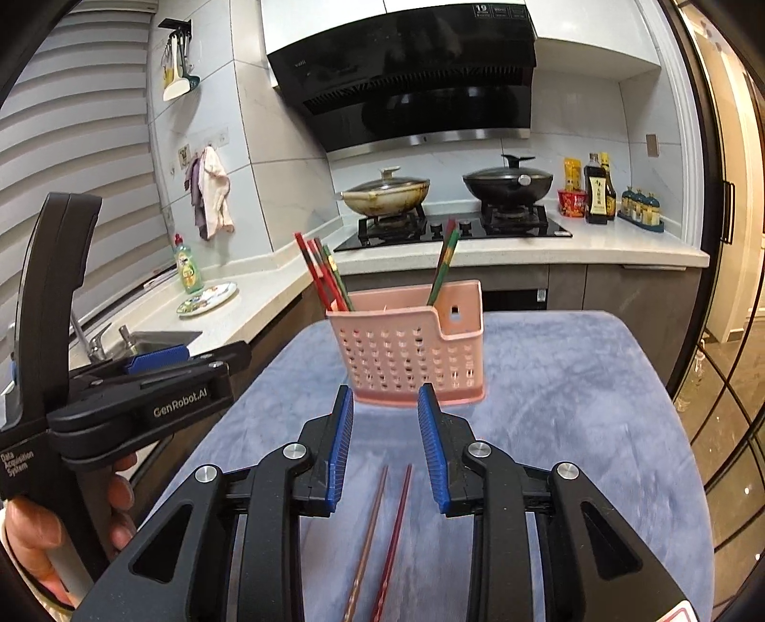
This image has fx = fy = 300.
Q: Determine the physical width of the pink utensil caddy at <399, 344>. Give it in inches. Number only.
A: 7.0
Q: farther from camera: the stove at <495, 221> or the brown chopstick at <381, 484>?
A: stove
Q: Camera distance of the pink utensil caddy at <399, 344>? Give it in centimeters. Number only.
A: 34.7
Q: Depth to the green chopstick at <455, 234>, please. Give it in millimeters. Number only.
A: 315
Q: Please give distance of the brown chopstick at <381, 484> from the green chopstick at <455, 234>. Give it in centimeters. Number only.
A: 28.9
